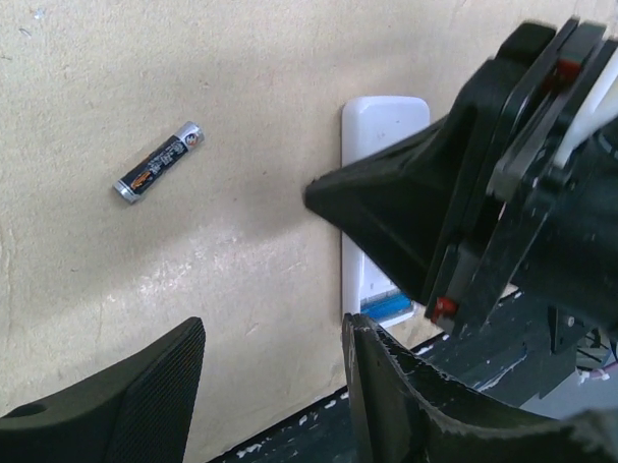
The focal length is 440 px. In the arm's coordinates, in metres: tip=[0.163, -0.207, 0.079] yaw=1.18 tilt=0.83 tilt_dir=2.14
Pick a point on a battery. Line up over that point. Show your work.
Battery: pixel (183, 141)
Going straight down, the gripper lands at: (203, 274)
Offset right in the image ≈ -0.011 m
Offset up in the image ≈ 0.060 m
Image right, in the arm's axes = (cos(yaw), sin(yaw)) = (cos(1.18), sin(1.18)) = (0.381, 0.925)
Image up, in the arm's axes = (-sin(yaw), cos(yaw)) = (-0.925, 0.381)
Move = offset right · image right + offset up · image up = -0.011 · (0.381, 0.925) + 0.060 · (-0.925, 0.381) = (-0.060, 0.013) m
Target = tip + move = (0.163, -0.207) + (-0.060, 0.013) = (0.103, -0.194) m
Distance to move = √((-0.060)² + 0.013²) = 0.061 m
Already lined up (within 0.02 m)? 0.061 ≥ 0.02, so no
